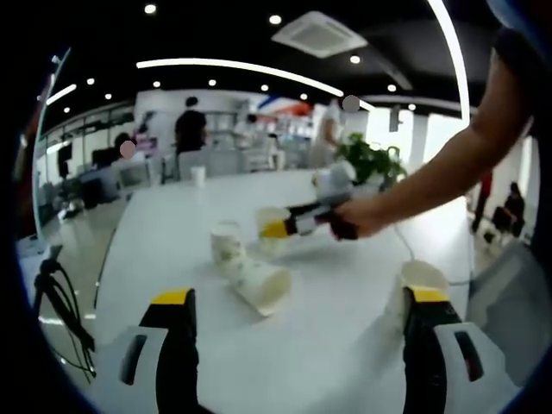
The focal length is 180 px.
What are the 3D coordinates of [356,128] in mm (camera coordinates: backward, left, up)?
(-5560, -2117, 2826)

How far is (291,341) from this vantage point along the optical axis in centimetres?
19.2

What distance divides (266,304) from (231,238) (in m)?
0.11

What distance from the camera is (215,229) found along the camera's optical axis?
285mm

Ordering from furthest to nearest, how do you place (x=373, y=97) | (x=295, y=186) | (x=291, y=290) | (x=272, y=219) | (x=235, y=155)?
(x=373, y=97) → (x=235, y=155) → (x=295, y=186) → (x=272, y=219) → (x=291, y=290)

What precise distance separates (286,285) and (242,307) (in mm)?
75

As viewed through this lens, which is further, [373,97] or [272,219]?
[373,97]

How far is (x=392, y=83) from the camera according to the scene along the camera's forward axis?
3115mm

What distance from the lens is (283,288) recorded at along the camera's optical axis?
0.26m

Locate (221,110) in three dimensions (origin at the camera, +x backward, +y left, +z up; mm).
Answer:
(-4136, 1980, 2731)

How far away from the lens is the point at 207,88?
3.63 m

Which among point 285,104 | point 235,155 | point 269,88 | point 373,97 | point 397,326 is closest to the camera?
point 397,326

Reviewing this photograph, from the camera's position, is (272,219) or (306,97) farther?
(306,97)

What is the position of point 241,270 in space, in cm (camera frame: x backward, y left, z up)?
(-24.4, 7.6, -8.3)

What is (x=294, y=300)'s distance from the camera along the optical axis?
0.26 m

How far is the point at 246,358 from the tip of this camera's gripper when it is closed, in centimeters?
14.0

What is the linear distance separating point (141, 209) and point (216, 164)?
568 mm

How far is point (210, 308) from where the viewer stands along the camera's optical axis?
0.22 meters

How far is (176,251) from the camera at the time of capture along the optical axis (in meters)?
0.34

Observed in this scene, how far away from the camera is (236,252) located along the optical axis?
28.7 centimetres

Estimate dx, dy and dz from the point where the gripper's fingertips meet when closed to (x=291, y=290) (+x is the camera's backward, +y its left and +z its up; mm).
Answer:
(-157, 3, -77)

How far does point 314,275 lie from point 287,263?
0.06 m

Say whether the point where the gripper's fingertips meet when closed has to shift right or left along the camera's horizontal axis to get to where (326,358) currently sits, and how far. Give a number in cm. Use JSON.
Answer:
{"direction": "right", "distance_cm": 4.1}

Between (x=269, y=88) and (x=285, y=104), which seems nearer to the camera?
(x=269, y=88)

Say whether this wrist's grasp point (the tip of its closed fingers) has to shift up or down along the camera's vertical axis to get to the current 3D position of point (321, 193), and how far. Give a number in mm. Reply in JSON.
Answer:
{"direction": "up", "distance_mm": 84}

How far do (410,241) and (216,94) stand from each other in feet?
17.35

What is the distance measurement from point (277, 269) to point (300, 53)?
395.1cm
